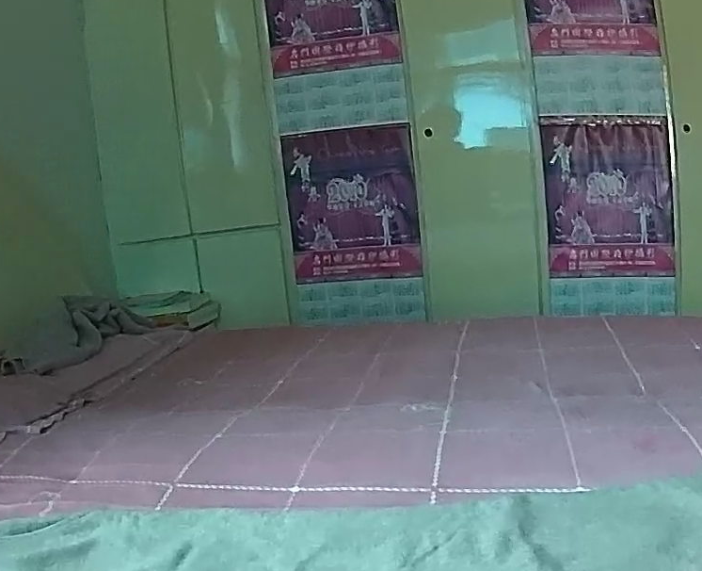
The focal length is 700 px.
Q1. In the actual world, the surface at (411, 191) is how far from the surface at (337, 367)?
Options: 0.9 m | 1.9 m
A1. 0.9 m

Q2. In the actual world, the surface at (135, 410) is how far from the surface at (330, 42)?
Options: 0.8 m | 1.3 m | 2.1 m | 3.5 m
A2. 1.3 m

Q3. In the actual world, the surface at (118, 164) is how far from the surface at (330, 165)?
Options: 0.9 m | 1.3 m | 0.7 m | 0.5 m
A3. 0.7 m

